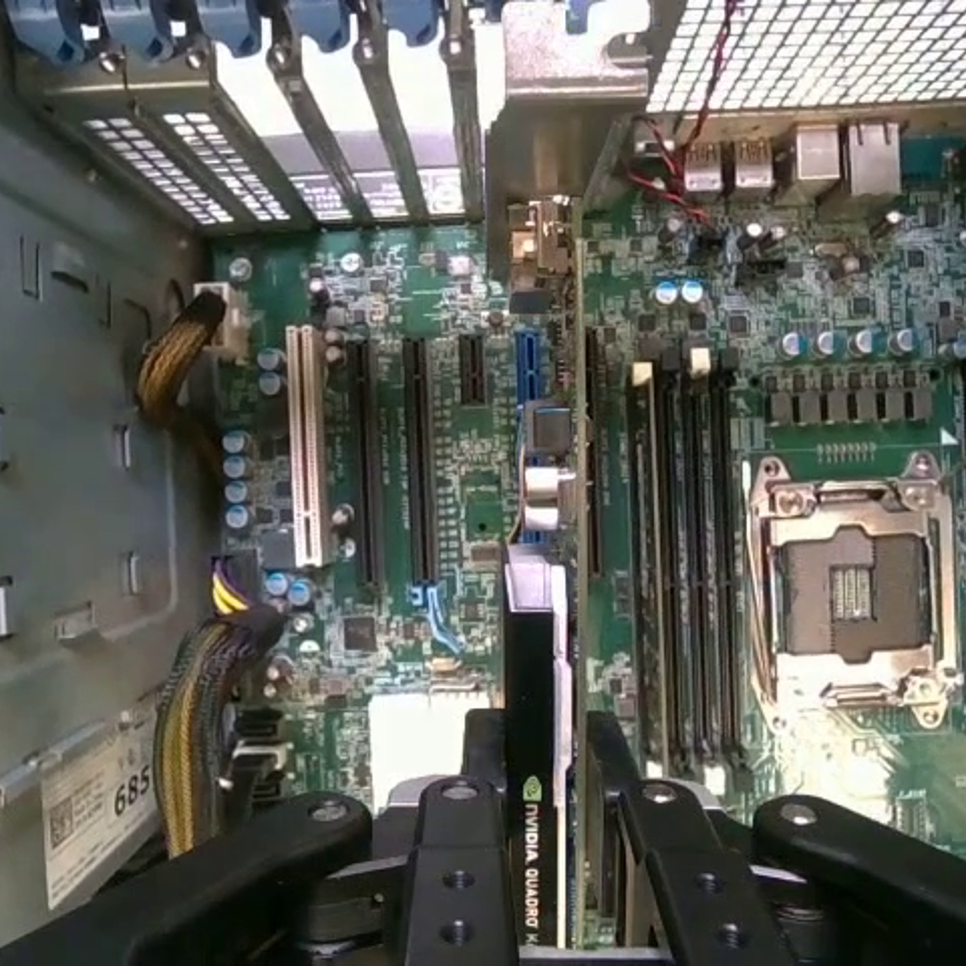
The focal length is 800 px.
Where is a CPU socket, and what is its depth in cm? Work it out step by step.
Pixel: (854, 624)
Opposite edges: (850, 481), (856, 707)
Span in pixels = sqrt((856 - 850)**2 + (707 - 481)**2) = 226 px
True span ~ 8.2 cm
Depth = focal length * true span / span in pixels = 800 * 8.2 / 226 = 29.0 cm
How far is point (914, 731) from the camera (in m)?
0.292
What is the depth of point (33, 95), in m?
0.185
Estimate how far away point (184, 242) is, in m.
0.282
